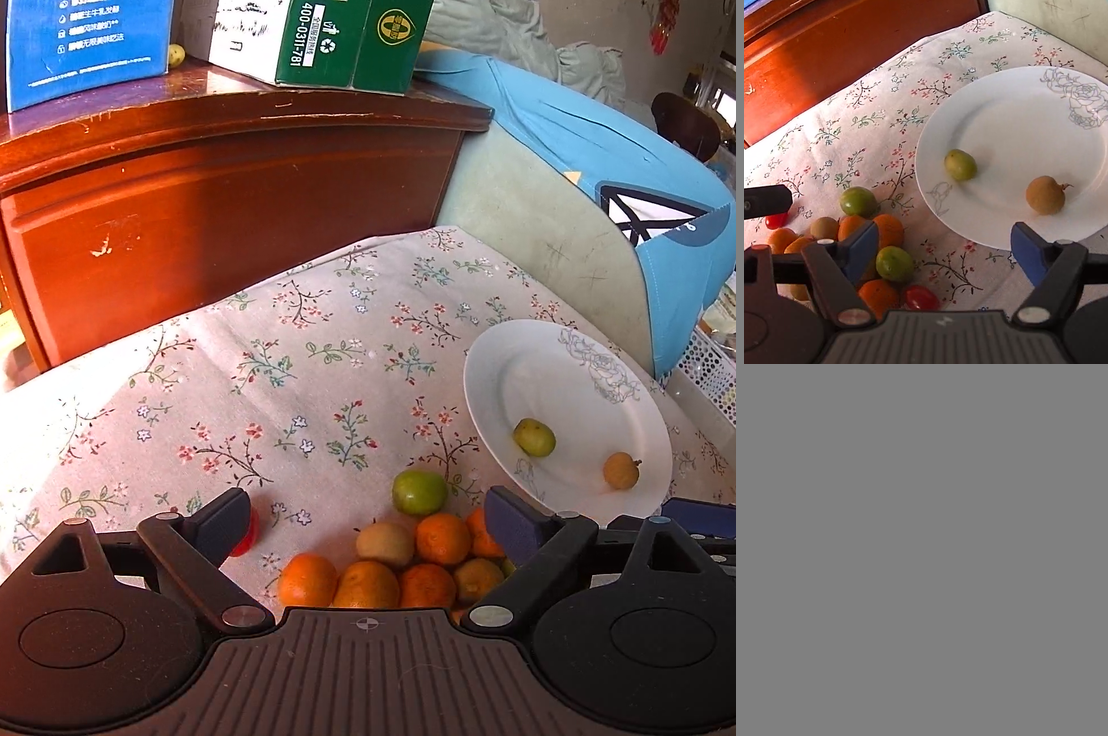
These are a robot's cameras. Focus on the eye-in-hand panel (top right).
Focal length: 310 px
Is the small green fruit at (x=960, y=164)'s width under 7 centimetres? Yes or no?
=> yes
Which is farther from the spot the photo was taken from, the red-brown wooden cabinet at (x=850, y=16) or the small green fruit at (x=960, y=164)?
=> the red-brown wooden cabinet
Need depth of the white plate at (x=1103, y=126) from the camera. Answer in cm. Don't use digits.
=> twenty-five centimetres
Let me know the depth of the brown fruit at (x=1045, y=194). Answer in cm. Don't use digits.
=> twenty centimetres
